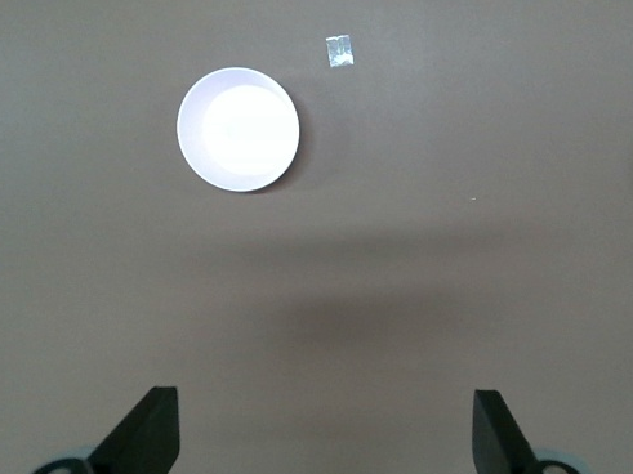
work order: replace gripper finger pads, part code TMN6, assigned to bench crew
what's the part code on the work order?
TMN6
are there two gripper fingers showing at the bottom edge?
yes, two of them
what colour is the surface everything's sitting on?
greyish brown
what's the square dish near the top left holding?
the dish is actually round, not square, and it looks empty.
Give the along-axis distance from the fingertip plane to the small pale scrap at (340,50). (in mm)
367
